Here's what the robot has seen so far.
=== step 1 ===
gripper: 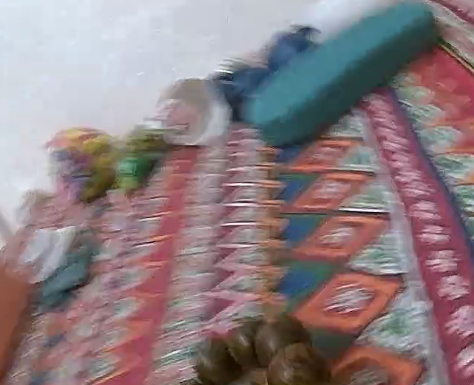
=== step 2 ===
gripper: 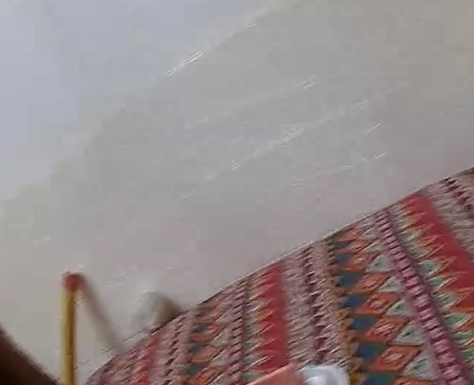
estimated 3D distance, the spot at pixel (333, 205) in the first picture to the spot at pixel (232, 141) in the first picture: 6.0 inches
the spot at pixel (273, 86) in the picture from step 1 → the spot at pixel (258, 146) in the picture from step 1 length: 1.8 inches
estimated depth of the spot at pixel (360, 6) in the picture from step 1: 14.4 inches
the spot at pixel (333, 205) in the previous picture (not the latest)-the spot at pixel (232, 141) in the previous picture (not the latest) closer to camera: the spot at pixel (333, 205) in the previous picture (not the latest)
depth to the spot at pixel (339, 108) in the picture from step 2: 21.0 inches
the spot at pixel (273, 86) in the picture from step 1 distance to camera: 12.0 inches
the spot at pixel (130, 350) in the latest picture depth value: 26.0 inches
